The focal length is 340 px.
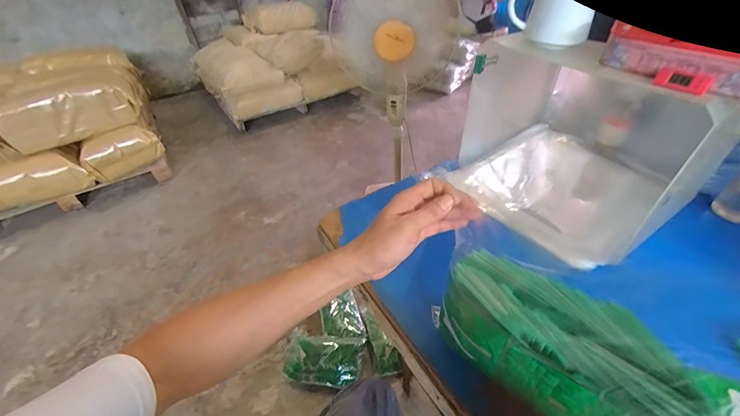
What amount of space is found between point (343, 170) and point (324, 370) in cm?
117.2

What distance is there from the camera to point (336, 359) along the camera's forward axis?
1.113 m

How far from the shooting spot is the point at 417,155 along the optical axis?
2090 millimetres

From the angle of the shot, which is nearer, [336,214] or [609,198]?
[336,214]

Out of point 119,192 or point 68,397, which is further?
point 119,192

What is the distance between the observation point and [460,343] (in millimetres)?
426

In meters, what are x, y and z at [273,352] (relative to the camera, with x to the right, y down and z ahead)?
(-0.350, 0.525, 1.222)

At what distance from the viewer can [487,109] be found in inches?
28.89

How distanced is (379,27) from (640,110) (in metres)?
0.701

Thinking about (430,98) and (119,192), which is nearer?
(119,192)

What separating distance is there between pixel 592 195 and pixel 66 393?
3.199 feet

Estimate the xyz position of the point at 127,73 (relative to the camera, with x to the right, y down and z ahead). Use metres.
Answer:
(-1.439, -0.800, 2.001)

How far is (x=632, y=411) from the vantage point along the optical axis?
0.280 m

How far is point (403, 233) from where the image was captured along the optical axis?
1.125 ft

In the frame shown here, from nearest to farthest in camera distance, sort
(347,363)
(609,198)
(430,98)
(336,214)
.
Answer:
(336,214), (609,198), (347,363), (430,98)

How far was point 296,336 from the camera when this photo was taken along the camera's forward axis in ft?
3.930

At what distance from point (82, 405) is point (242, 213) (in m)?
1.552

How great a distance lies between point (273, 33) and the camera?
219.9 cm

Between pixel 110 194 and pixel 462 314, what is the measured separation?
2.281 m

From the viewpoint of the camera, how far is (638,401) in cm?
27.5

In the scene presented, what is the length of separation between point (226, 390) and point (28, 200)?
187.5 centimetres

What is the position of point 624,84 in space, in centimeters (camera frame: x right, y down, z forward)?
(52.1, -25.3, 68.9)

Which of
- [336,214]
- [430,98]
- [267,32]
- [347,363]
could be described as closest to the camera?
[336,214]
